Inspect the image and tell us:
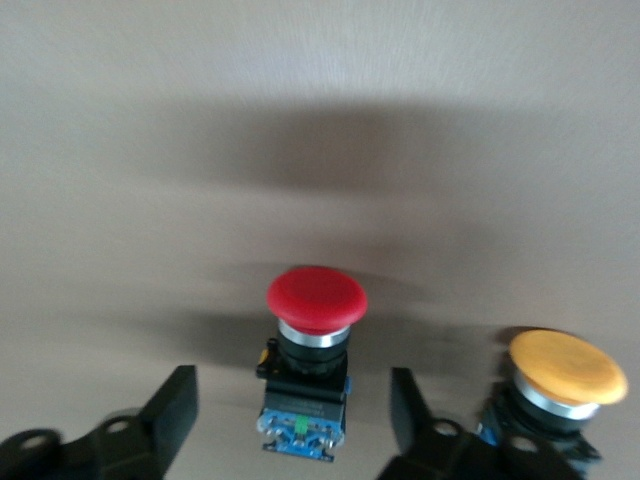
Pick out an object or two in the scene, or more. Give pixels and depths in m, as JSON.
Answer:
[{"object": "orange-yellow capped button", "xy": [565, 368], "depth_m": 0.147}, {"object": "red-capped button", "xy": [317, 300], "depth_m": 0.150}]

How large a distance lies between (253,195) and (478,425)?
0.499ft

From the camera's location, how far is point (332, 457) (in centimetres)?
17.0

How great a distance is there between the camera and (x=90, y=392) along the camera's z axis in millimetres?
206

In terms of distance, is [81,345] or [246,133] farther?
[81,345]

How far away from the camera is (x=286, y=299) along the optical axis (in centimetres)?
15.0

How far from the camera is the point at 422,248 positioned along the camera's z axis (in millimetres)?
161

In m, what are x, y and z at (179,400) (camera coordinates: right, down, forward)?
(-0.050, 0.056, 0.135)

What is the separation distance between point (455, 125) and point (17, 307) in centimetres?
22.2

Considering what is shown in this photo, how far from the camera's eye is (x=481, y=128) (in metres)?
0.143

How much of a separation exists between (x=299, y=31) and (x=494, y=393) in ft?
0.579

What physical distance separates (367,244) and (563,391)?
92 millimetres

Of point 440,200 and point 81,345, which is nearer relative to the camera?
point 440,200

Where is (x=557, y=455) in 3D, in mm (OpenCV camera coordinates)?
(59, 54, 97)

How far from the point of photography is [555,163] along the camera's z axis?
144mm

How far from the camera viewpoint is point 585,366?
0.148m

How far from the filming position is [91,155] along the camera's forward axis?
162mm

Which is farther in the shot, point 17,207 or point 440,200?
point 17,207
